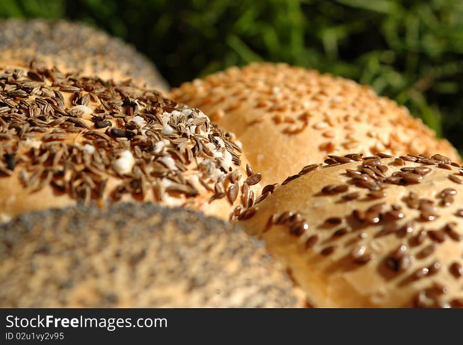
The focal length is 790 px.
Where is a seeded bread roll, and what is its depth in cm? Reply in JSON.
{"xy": [304, 118], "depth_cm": 18.2}
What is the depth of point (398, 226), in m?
0.144
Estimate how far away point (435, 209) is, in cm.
14.5
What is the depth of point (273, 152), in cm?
17.4
